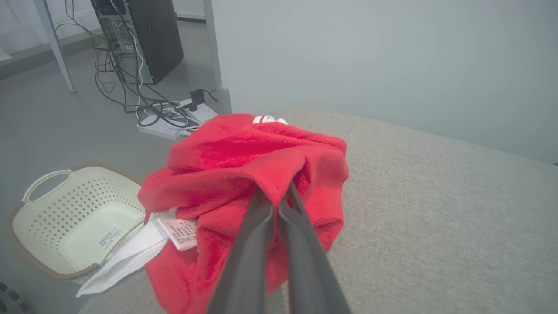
- quick q: the computer tower @ (144, 35) farther from cam than the cream perforated basket @ (65, 218)?
[1] Yes [2] No
- 1
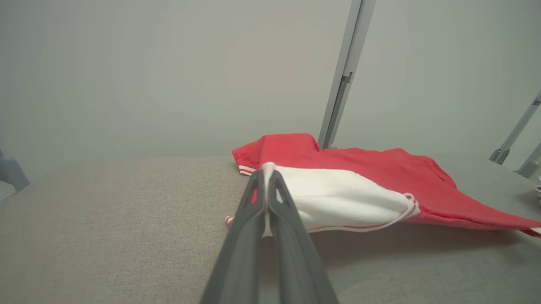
- quick q: the grey metal post @ (345, 71) farther from cam than the plain pale wall @ (169, 76)?
[1] Yes [2] No
- 1
